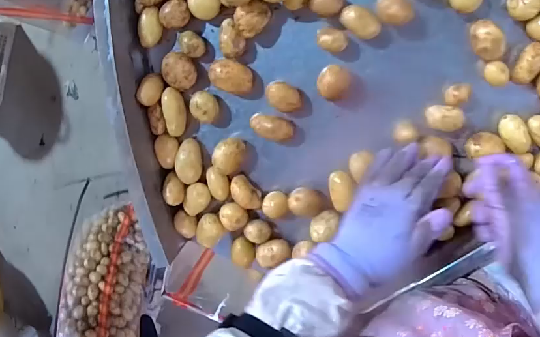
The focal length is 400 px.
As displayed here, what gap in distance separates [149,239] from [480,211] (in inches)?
16.64

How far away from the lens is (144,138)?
536 mm

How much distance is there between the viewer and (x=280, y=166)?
0.552 meters

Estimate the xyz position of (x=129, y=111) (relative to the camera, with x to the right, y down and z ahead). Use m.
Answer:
(-0.189, -0.073, 0.501)

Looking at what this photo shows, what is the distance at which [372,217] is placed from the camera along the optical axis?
0.404 m

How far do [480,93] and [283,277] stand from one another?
344mm

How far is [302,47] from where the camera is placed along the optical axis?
19.38 inches

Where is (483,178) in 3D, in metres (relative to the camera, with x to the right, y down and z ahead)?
(0.213, 0.008, 0.363)

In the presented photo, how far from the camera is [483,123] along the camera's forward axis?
476 mm

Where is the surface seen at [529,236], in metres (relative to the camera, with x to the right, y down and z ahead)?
(0.242, 0.065, 0.317)

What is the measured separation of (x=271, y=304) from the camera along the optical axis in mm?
348

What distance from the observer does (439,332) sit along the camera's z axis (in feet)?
1.002

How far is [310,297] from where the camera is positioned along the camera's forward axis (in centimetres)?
35.7

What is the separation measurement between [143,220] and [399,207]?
1.105ft

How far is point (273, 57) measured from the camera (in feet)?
1.649
